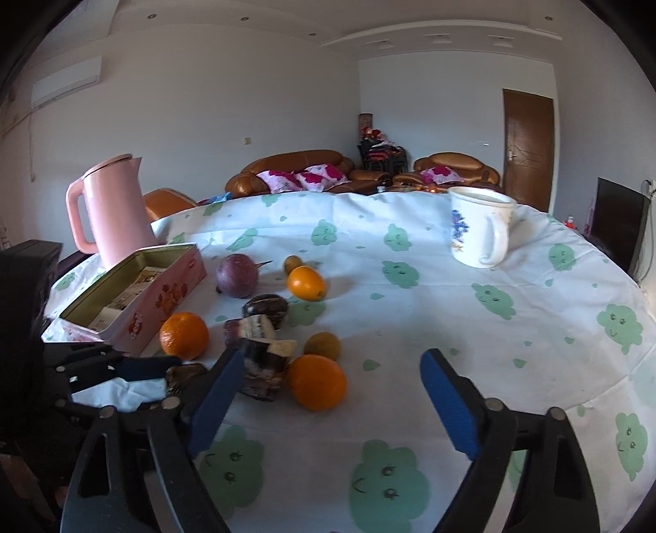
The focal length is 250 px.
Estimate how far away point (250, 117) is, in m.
2.46
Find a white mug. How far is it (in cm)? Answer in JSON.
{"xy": [481, 213], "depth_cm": 25.8}
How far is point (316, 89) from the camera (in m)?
3.01
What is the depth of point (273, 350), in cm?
14.5
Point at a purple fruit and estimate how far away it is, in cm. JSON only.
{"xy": [238, 274], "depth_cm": 25.4}
